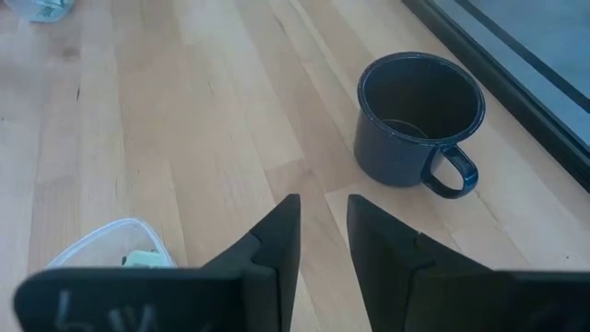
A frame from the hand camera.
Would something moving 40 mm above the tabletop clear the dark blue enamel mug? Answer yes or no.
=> No.
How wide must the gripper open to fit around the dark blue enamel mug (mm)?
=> 91
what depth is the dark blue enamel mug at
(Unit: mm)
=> 310
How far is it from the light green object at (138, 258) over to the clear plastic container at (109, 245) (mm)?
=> 56
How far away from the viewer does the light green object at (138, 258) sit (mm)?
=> 244
